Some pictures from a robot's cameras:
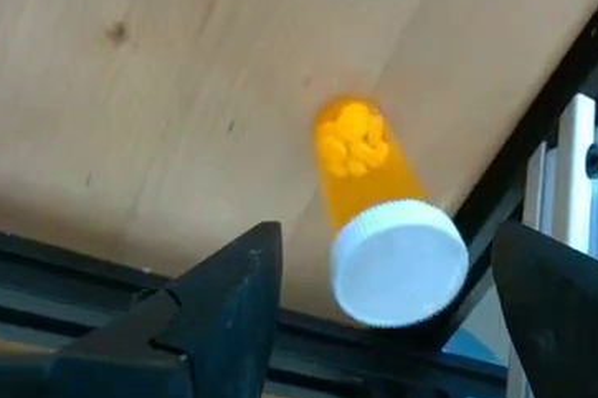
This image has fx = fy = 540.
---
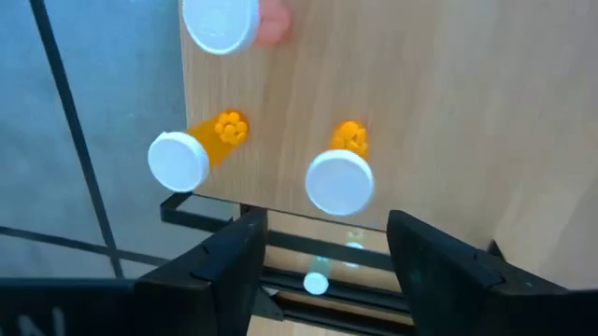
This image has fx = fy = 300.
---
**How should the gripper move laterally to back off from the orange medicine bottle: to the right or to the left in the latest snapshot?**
Right

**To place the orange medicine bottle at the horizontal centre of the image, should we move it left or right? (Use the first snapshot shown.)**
Left

